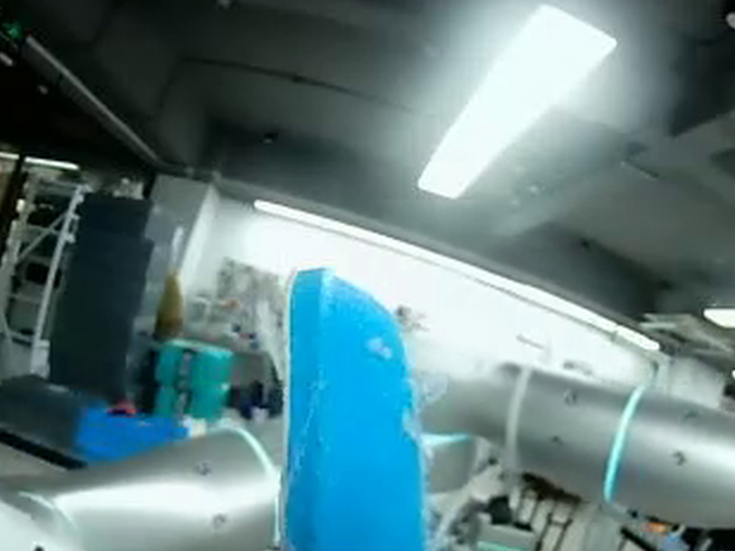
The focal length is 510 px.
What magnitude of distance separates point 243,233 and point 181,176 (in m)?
0.883

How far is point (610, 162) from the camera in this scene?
8.681ft

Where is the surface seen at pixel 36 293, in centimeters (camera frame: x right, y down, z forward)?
(-256.2, -2.1, 332.9)

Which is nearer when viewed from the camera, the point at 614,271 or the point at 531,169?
the point at 531,169

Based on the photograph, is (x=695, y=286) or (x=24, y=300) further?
(x=695, y=286)

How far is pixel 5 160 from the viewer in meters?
3.262

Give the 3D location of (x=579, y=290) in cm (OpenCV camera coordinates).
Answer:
(195.9, 7.5, 441.9)

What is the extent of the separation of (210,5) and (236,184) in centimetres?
202.0

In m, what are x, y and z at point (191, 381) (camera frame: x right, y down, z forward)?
(-0.721, 0.405, 1.934)

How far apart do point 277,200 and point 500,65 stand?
304.7 cm

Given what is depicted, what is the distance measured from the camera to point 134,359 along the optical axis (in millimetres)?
1706

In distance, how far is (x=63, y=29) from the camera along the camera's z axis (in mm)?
2782

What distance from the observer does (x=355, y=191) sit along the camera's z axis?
4580 mm

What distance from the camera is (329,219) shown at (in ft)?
15.345

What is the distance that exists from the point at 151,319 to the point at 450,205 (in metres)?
3.274

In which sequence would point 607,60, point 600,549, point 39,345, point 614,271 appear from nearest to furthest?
point 600,549 → point 607,60 → point 39,345 → point 614,271

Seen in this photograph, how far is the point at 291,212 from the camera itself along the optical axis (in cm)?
468.2

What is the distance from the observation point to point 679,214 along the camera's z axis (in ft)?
9.772

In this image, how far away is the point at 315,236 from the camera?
4720 mm

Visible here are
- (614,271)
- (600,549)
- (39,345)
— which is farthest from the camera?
(614,271)

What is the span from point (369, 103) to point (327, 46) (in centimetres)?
60.4

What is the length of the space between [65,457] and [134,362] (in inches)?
22.20
